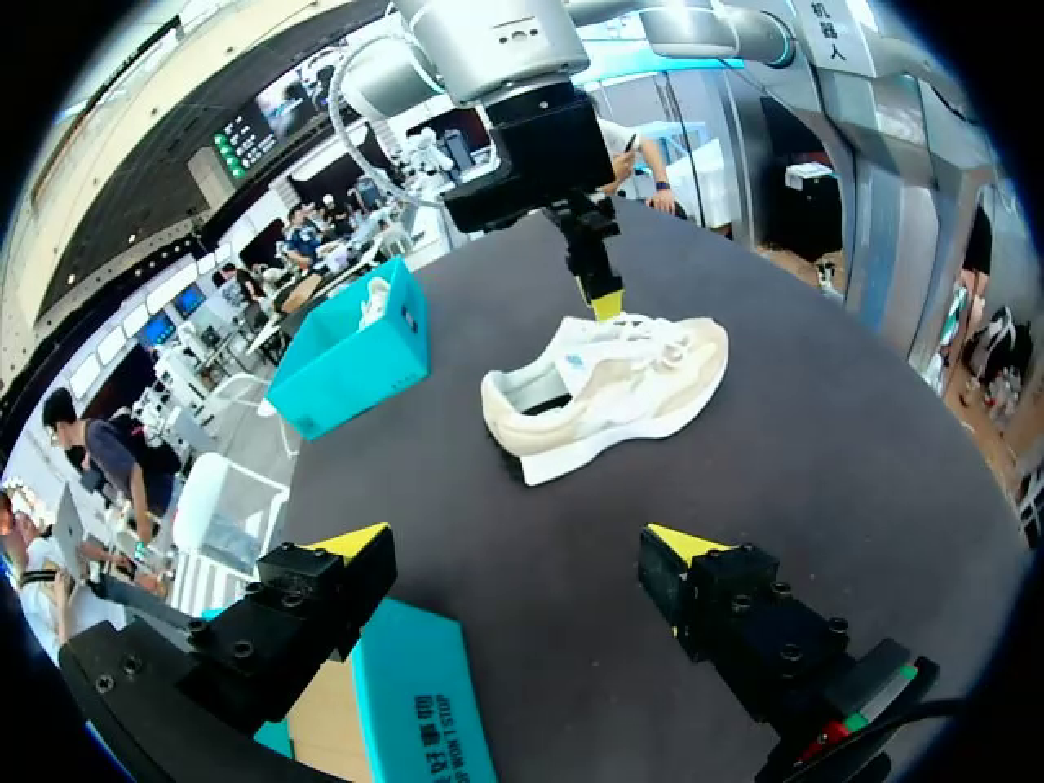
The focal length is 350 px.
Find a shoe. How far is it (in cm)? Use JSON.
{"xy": [628, 376], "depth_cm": 30.4}
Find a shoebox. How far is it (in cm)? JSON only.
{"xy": [343, 367], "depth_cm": 52.9}
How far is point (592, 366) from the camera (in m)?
0.303
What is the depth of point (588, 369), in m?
0.309
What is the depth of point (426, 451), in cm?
46.5
